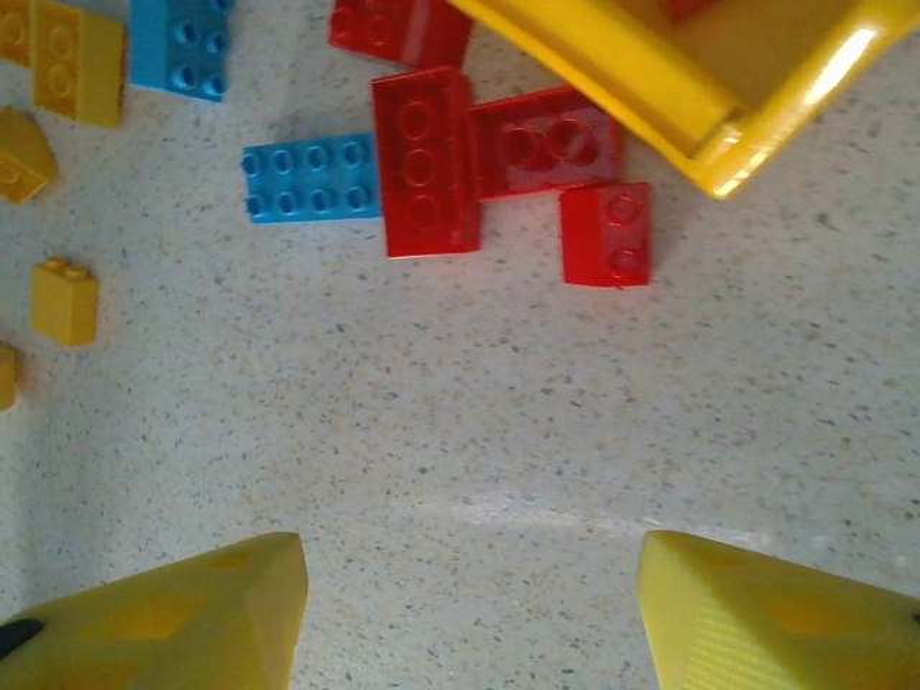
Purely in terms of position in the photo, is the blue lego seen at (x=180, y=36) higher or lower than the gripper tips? Higher.
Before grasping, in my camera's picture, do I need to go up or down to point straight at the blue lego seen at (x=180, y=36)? Up.
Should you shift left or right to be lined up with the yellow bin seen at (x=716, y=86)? Right.
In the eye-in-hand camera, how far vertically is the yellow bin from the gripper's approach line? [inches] 2.7 inches up.
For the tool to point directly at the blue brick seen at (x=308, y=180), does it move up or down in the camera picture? Up.
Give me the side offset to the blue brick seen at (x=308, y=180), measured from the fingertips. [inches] 2.5 inches to the left.
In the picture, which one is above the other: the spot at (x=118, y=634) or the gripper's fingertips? The gripper's fingertips.
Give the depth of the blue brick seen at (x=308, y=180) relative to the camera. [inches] About 8.7 inches.
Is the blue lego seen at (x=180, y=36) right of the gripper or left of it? Left.
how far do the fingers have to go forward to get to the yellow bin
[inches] About 3.7 inches.
